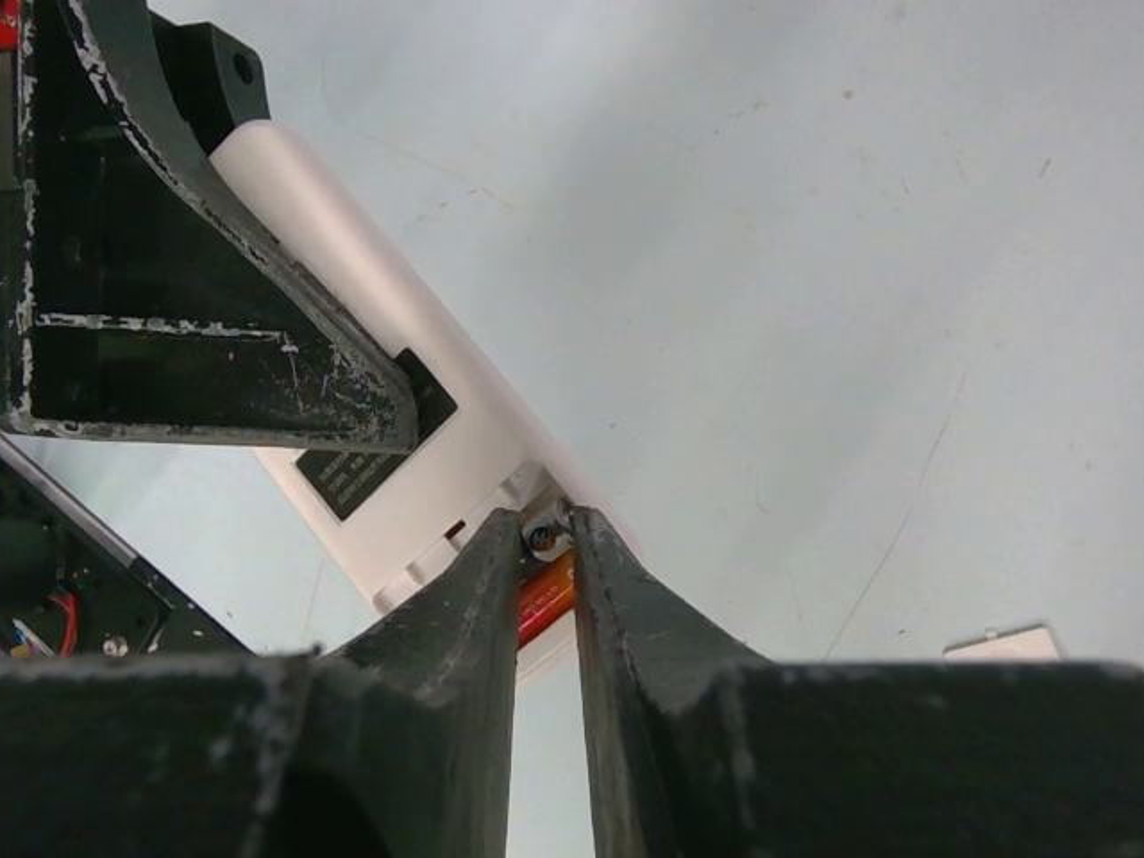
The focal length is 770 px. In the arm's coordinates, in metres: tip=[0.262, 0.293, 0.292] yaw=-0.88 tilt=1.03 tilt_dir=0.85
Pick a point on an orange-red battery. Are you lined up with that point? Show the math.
Orange-red battery: pixel (549, 588)
Going straight down, the gripper lands at: (678, 528)
Gap right in the image ~ -0.002 m
Gap up in the image ~ -0.013 m
Image right, in the arm's axes = (cos(yaw), sin(yaw)) = (cos(-0.88), sin(-0.88)) = (0.637, -0.771)
Image up, in the arm's axes = (-sin(yaw), cos(yaw)) = (0.771, 0.637)
Move = gap right * image right + gap up * image up = -0.002 * (0.637, -0.771) + (-0.013) * (0.771, 0.637) = (-0.011, -0.007) m
Target = tip + move = (0.262, 0.293) + (-0.011, -0.007) = (0.251, 0.286) m
Length of the move = sqrt((-0.011)**2 + (-0.007)**2) = 0.013 m
Lined up (within 0.02 m)? 0.013 < 0.02, so yes
